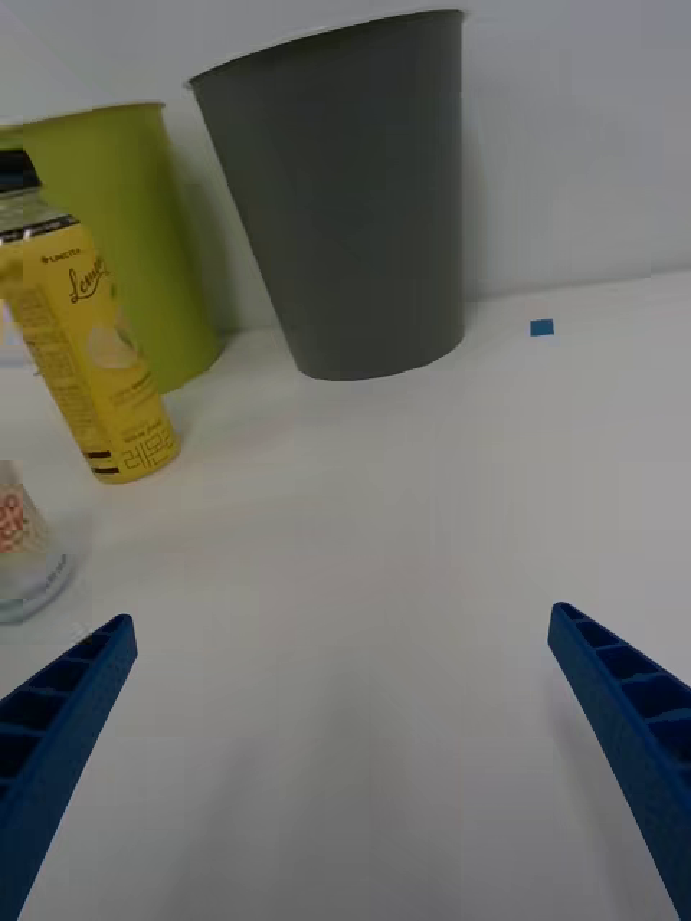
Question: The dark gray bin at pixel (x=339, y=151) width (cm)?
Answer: 16.7 cm

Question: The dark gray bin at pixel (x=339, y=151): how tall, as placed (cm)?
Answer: 22.4 cm

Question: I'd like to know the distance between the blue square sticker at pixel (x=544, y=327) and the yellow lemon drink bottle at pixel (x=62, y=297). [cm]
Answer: 37.0 cm

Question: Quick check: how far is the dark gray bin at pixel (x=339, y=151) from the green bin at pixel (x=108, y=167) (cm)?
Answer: 19.5 cm

